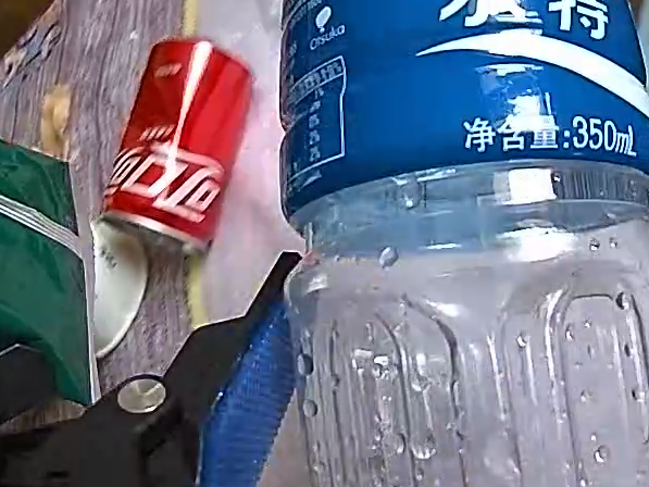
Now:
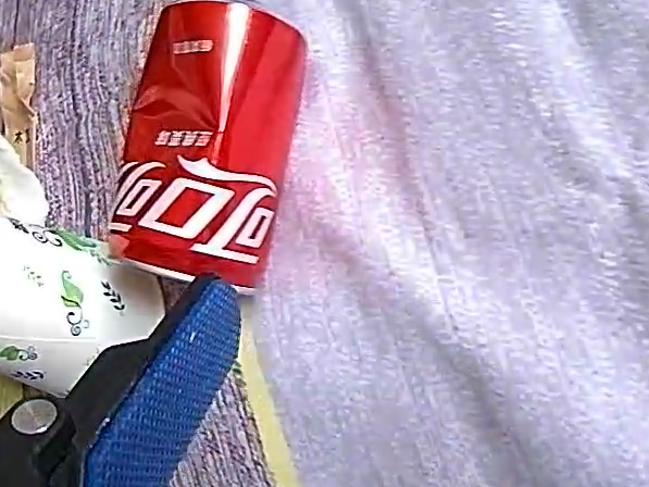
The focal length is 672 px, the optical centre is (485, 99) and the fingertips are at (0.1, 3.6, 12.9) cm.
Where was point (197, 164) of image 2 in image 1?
[163, 146]
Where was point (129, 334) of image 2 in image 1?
[116, 286]
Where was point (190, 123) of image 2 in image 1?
[163, 122]
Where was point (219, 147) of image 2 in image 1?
[179, 136]
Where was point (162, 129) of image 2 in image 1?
[145, 128]
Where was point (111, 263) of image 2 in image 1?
[108, 235]
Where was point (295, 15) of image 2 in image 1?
[251, 58]
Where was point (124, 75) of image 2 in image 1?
[131, 105]
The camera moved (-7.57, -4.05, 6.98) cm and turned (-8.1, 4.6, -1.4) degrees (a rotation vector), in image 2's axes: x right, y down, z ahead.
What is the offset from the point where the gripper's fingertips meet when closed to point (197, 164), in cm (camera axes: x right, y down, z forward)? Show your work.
Match in image 1: (163, 146)
Lens distortion: large, but it has little effect on this depth
Corrected for the turn = (163, 146) rotated by (8.1, -4.6, 1.4) degrees = (94, 42)
Parallax in y = 42 - 164 = -122 px
Pixels from centre = 42 - 99 = -57 px
Depth = (focal length * move down - pixels from centre * move ahead) / parallax = (672 * (-4.05) - (-57) * 6.98) / (-122) = (-2721.6 - (-397.86)) / (-122) = -2323.74 / (-122) = 19.0 cm
Right of the camera ~ -8.8 cm
Down from the camera ~ 2.0 cm
Offset = (right, down, depth) - fingertips = (-8.8, 2.0, 19.0) - (0.1, 3.6, 12.9) = (-8.9, -1.6, 6.1) cm
Between the fingers? no
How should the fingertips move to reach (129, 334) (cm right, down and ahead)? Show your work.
Match in image 1: (116, 286)
Lens distortion: large, but it has little effect on this depth
Corrected for the turn = (116, 286) rotated by (8.1, -4.6, 1.4) degrees = (51, 184)
Parallax in y = 184 - 334 = -150 px
Pixels from centre = 184 - 99 = 85 px
Depth = (focal length * move down - pixels from centre * move ahead) / parallax = (672 * (-4.05) - 85 * 6.98) / (-150) = (-2721.6 - 593.3) / (-150) = -3314.9 / (-150) = 22.1 cm
Right of the camera ~ -13.7 cm
Down from the camera ~ 9.1 cm
Offset = (right, down, depth) - fingertips = (-13.7, 9.1, 22.1) - (0.1, 3.6, 12.9) = (-13.8, 5.5, 9.2) cm
Between the fingers? no
